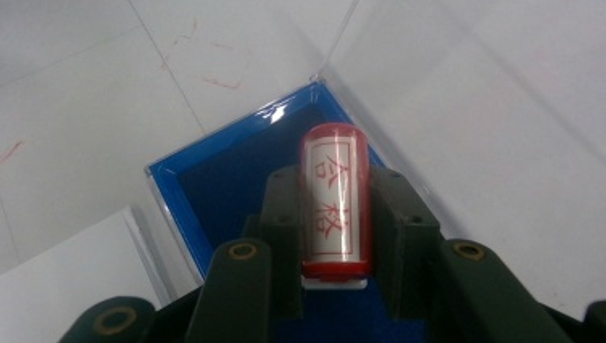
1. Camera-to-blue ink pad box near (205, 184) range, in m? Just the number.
0.139
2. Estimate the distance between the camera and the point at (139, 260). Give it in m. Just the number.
0.137
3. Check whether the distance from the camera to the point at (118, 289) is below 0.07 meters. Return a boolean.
False
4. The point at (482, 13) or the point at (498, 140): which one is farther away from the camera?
point at (482, 13)
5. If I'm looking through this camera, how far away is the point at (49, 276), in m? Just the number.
0.134
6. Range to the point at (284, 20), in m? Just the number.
0.192
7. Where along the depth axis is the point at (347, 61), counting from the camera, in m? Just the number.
0.181
